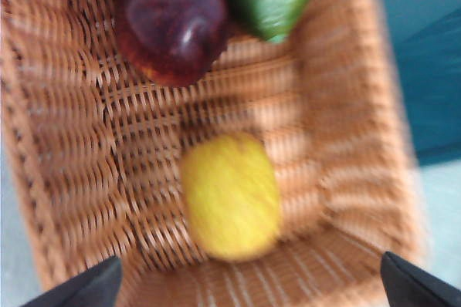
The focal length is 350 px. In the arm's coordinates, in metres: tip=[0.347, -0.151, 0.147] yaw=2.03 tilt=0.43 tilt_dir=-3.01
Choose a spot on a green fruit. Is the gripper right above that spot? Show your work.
Green fruit: at (270, 16)
Where the gripper would land: (238, 240)
Error right in the image: about 0.018 m
Error up in the image: about 0.119 m
Image right, in the arm's axes = (cos(yaw), sin(yaw)) = (cos(2.03), sin(2.03)) = (-0.443, 0.896)
Image up, in the arm's axes = (-sin(yaw), cos(yaw)) = (-0.896, -0.443)
Move = error right * image right + error up * image up = 0.018 * (-0.443, 0.896) + 0.119 * (-0.896, -0.443) = (-0.115, -0.037) m
New position = tip + move = (0.347, -0.151) + (-0.115, -0.037) = (0.232, -0.188) m
Distance to move = sqrt((-0.115)^2 + (-0.037)^2) = 0.121 m
Lined up (within 0.02 m)? 0.121 >= 0.02, so no
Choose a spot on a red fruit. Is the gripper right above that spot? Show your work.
Red fruit: at (172, 35)
Where the gripper would land: (238, 240)
Error right in the image: about -0.033 m
Error up in the image: about 0.101 m
Image right, in the arm's axes = (cos(yaw), sin(yaw)) = (cos(2.03), sin(2.03)) = (-0.443, 0.896)
Image up, in the arm's axes = (-sin(yaw), cos(yaw)) = (-0.896, -0.443)
Move = error right * image right + error up * image up = -0.033 * (-0.443, 0.896) + 0.101 * (-0.896, -0.443) = (-0.076, -0.074) m
New position = tip + move = (0.347, -0.151) + (-0.076, -0.074) = (0.271, -0.225) m
Distance to move = sqrt((-0.076)^2 + (-0.074)^2) = 0.106 m
Lined up (within 0.02 m)? 0.106 >= 0.02, so no
